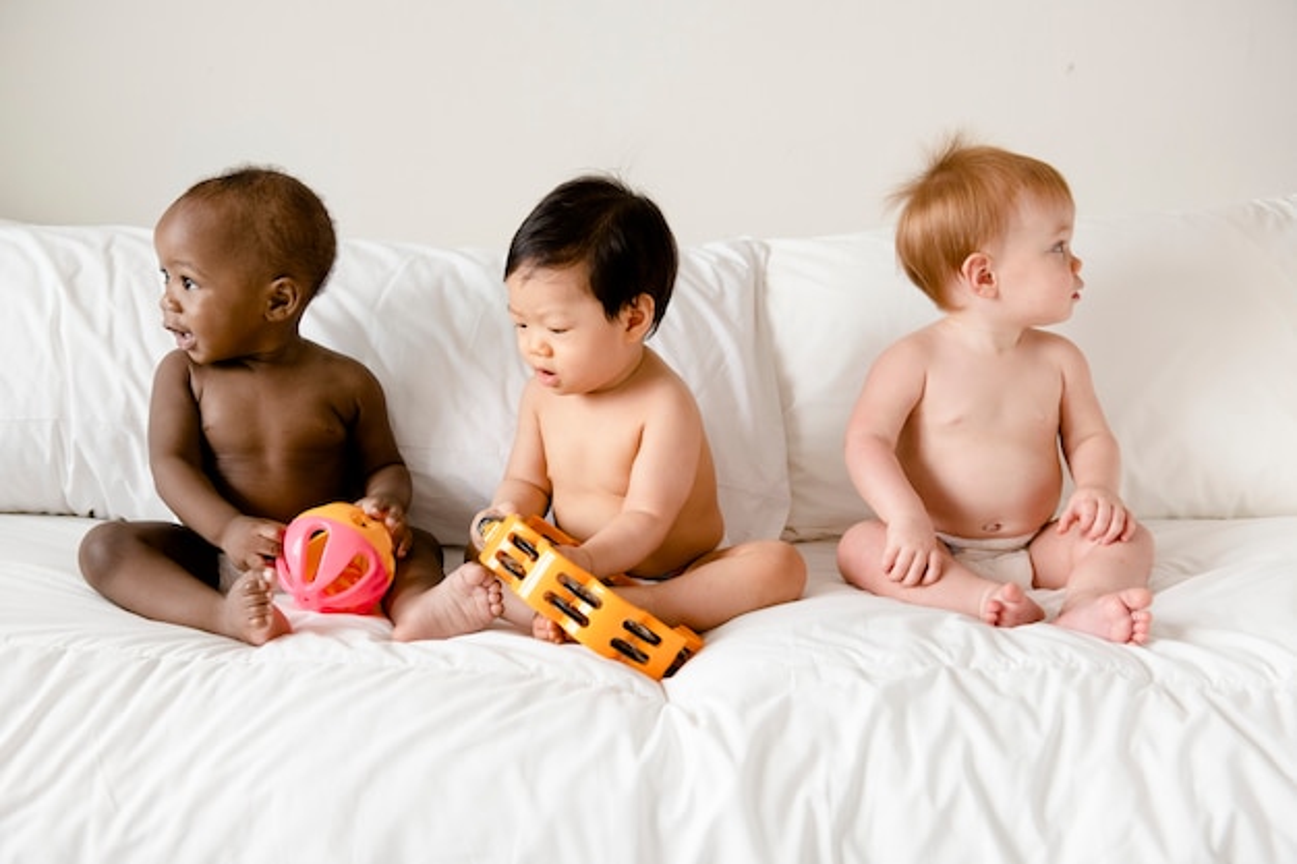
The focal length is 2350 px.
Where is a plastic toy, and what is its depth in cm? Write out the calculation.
Position in the image: (581, 597)
Opposite edges: (479, 527), (678, 668)
Span in the image = sqrt((678 - 479)^2 + (668 - 527)^2) = 244 px
True span ≈ 20.0 cm
Distance = focal length * true span / span in the image = 2350 * 20.0 / 244 = 192.6 cm
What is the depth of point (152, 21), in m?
2.642
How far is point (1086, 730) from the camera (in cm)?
179.5
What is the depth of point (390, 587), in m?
2.093
